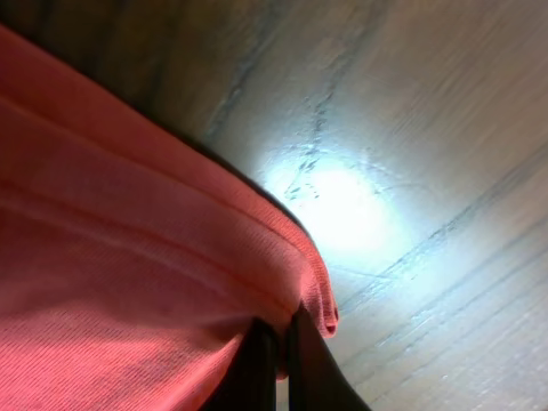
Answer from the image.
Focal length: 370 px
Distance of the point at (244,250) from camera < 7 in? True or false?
true
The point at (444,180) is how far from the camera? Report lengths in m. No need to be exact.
It's about 0.09 m away.
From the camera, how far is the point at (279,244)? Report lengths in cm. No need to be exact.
It's roughly 9 cm from the lens.
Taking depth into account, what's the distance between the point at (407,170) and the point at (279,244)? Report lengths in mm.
Around 34 mm.
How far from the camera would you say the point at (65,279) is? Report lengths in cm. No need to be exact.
The point at (65,279) sits about 8 cm away.
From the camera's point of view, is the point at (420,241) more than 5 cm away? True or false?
true
